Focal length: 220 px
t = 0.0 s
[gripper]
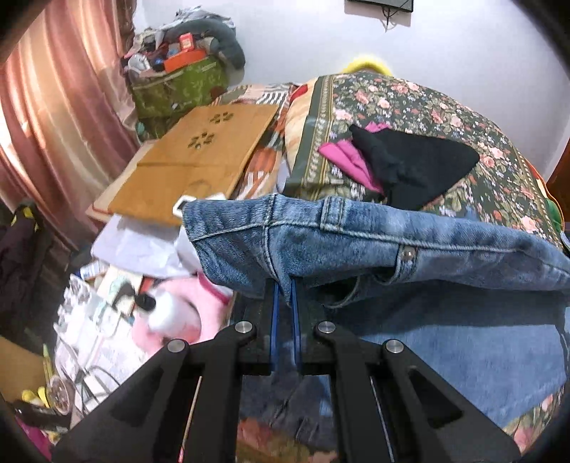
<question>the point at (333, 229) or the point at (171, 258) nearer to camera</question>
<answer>the point at (333, 229)</answer>
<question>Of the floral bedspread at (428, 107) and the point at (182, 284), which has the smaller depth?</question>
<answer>the point at (182, 284)</answer>
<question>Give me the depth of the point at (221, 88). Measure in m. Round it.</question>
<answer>0.90 m</answer>
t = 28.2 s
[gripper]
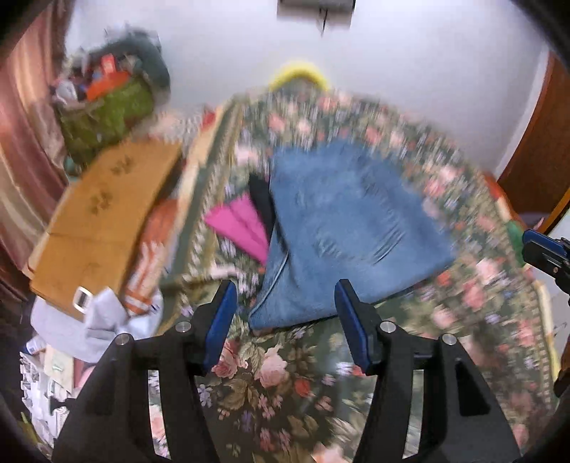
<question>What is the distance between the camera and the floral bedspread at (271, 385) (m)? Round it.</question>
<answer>0.19 m</answer>
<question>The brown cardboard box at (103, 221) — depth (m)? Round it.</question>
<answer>0.35 m</answer>
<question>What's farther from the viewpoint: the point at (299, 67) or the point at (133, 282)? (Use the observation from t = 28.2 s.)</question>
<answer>the point at (299, 67)</answer>
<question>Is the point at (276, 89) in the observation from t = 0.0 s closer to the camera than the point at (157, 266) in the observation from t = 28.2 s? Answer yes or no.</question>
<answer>no</answer>
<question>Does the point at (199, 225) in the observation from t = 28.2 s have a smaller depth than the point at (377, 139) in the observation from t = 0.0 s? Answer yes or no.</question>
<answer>yes</answer>
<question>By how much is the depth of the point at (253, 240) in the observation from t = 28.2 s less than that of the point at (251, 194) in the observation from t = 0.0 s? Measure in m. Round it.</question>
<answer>0.12 m</answer>
